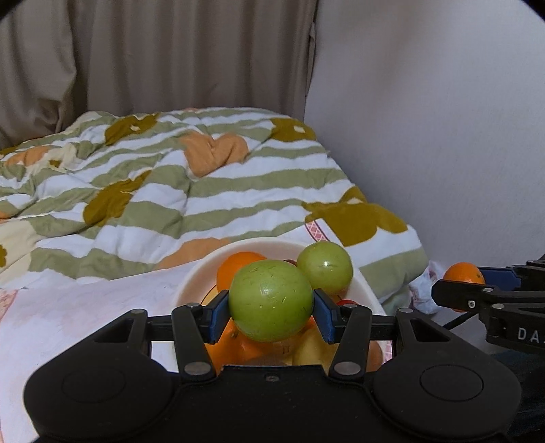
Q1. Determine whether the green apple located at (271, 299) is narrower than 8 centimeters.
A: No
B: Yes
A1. B

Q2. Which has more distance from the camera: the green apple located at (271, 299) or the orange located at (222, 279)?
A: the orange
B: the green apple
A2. A

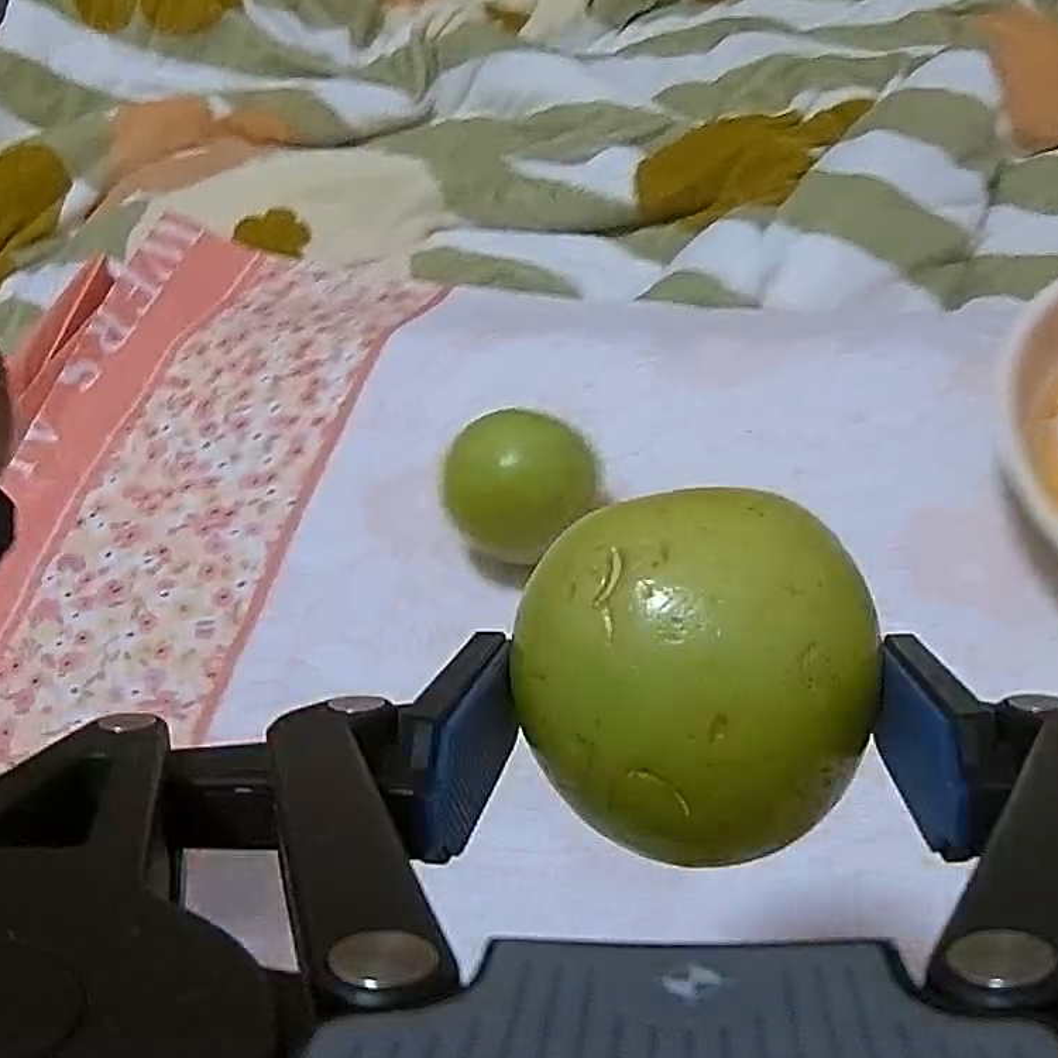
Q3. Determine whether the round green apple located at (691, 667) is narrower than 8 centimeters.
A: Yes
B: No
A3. A

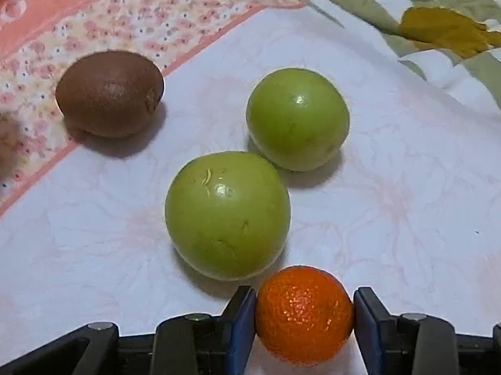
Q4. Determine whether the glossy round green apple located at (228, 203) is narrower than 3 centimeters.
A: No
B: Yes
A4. A

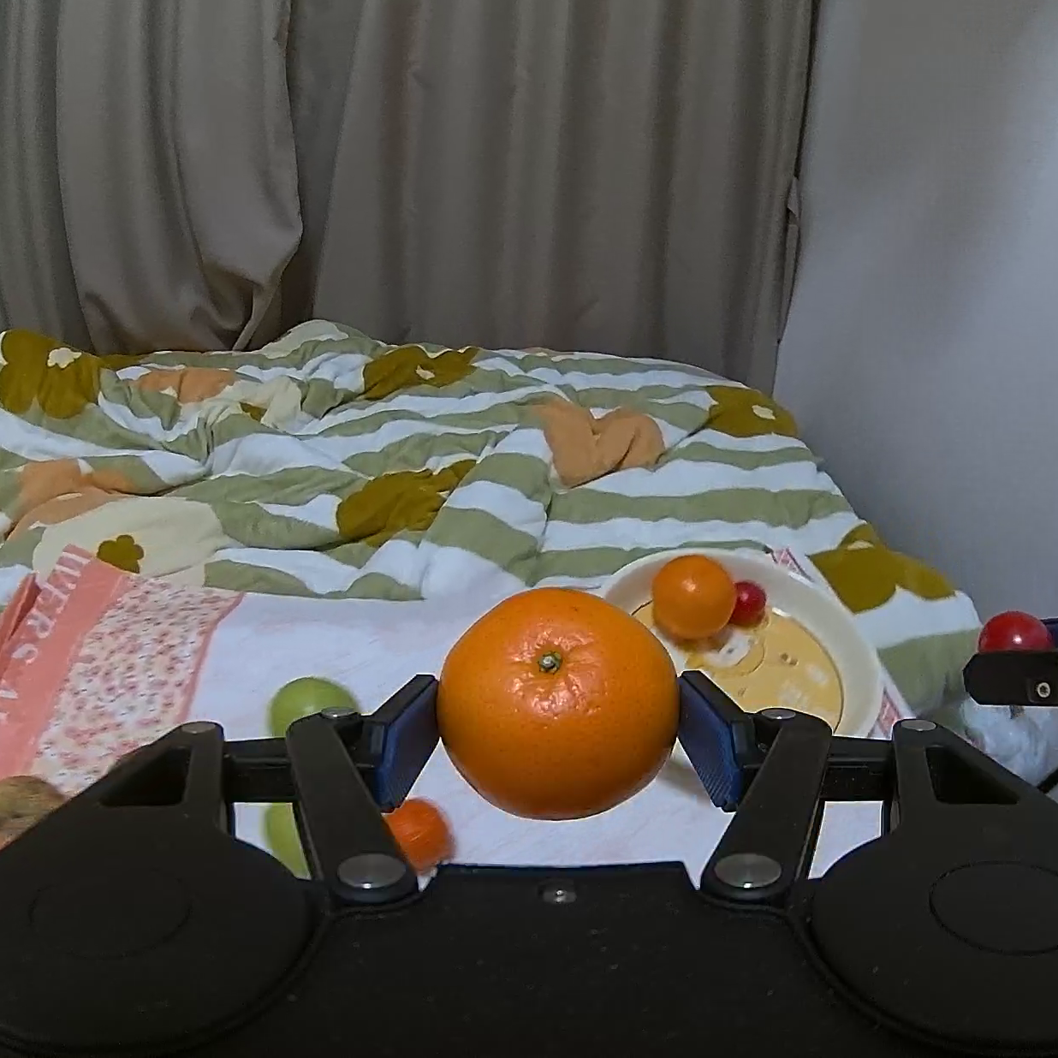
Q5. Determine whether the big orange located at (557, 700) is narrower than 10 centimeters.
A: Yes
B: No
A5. A

